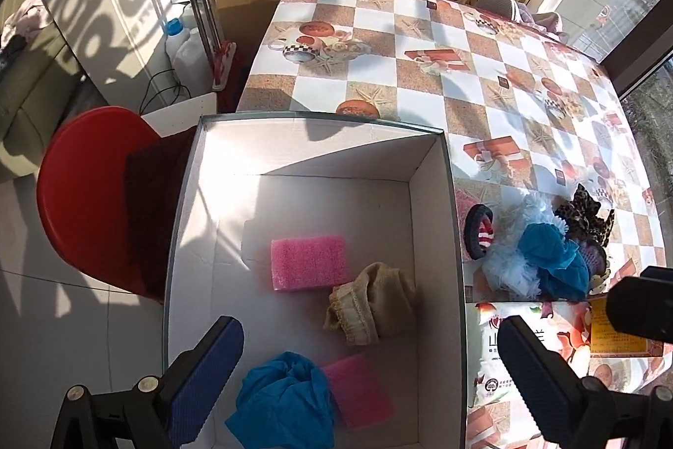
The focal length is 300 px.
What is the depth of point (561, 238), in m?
0.24
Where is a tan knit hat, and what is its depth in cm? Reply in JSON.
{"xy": [373, 308], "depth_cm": 23.8}
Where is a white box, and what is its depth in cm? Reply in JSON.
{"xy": [190, 241], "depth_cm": 20.4}
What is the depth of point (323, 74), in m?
0.35
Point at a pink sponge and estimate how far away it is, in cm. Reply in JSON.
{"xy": [309, 262], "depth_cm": 26.4}
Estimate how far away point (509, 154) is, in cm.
37.3
